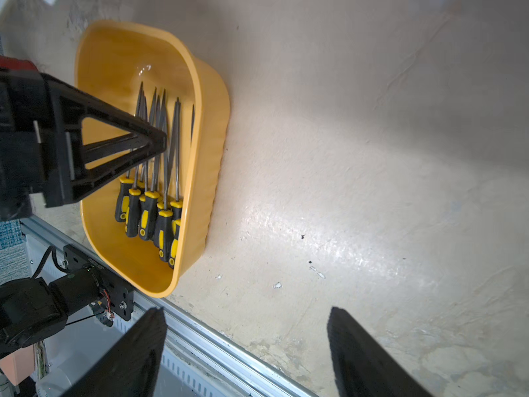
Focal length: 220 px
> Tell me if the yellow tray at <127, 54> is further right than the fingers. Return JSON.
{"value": false}
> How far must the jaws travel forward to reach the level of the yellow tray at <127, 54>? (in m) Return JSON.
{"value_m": 0.23}
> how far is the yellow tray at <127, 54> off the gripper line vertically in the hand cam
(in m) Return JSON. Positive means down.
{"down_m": -0.11}
